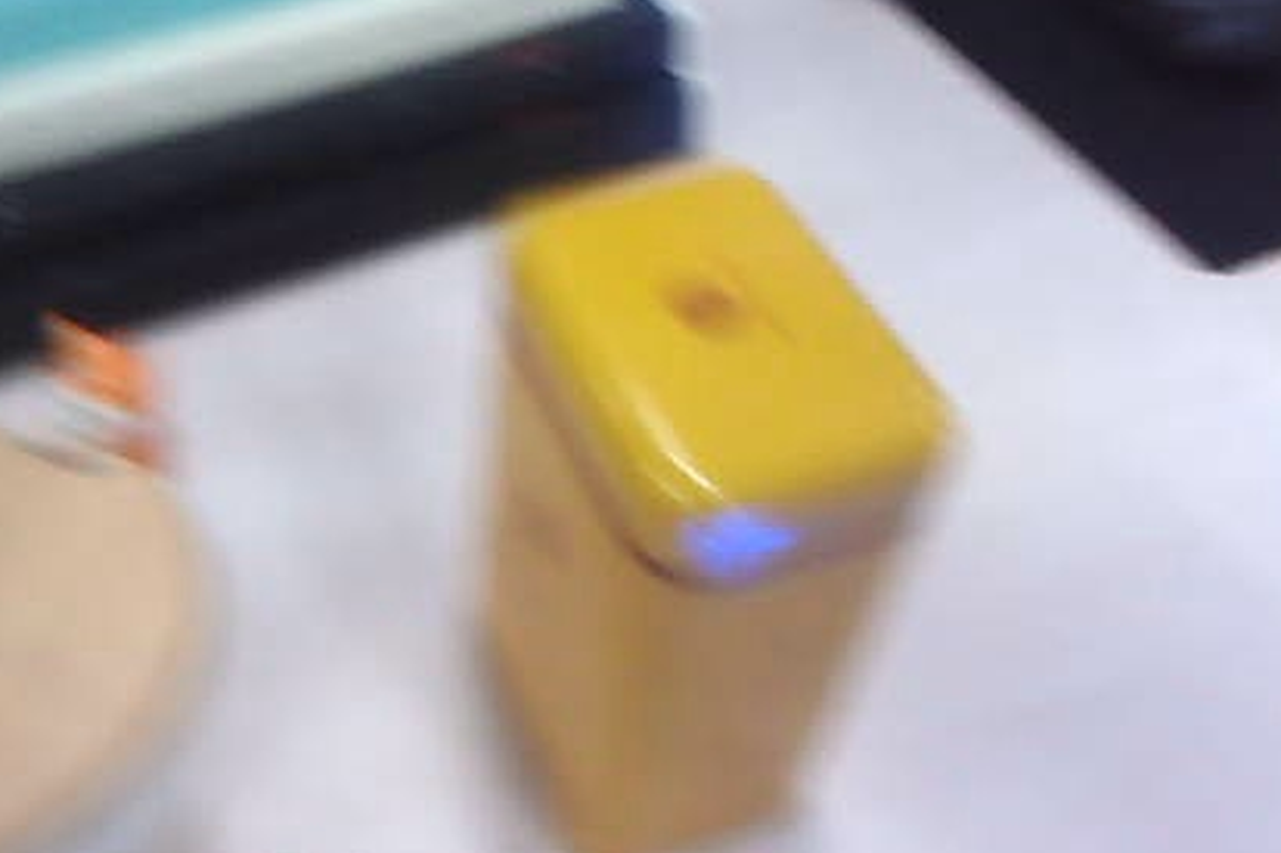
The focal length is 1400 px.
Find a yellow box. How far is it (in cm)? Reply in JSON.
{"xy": [724, 435], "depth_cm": 23.1}
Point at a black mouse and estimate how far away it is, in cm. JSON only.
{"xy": [1208, 1], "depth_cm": 51.1}
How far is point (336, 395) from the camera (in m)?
0.415
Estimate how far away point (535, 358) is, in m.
0.267
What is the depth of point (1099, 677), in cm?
35.0
